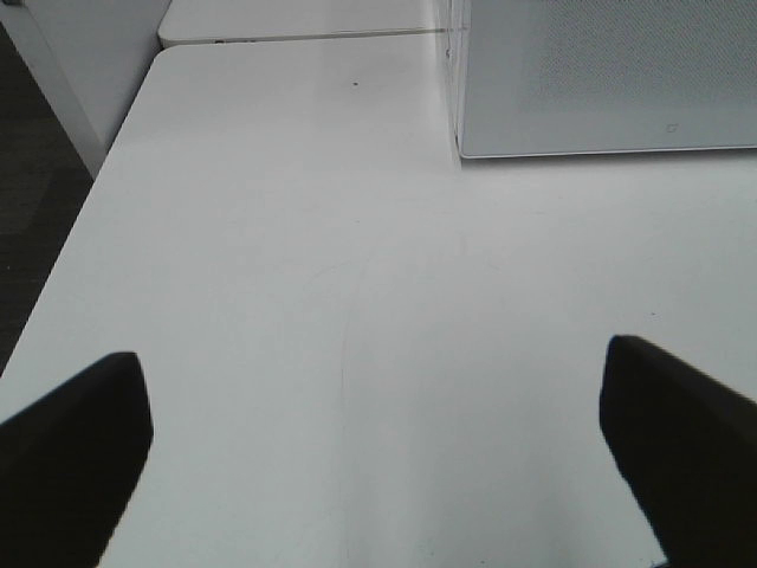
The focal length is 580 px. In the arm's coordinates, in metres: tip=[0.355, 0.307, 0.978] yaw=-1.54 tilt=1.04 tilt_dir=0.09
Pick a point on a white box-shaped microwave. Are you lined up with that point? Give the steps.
White box-shaped microwave: pixel (605, 82)
Spot straight below the gripper: below the picture
Offset right in the picture: about 0.168 m
Offset up in the picture: about 0.346 m
Picture right, in the arm's axes = (cos(yaw), sin(yaw)) = (cos(-1.54), sin(-1.54)) = (0.031, -1.000)
Picture up, in the arm's axes = (-sin(yaw), cos(yaw)) = (1.000, 0.031)
Move = offset right * picture right + offset up * picture up = 0.168 * (0.031, -1.000) + 0.346 * (1.000, 0.031) = (0.351, -0.157) m
New position = tip + move = (0.355, 0.307) + (0.351, -0.157) = (0.706, 0.150) m
Length of the move = sqrt(0.351^2 + (-0.157)^2) = 0.385 m
Lined up (within 0.02 m)? 0.385 >= 0.02, so no
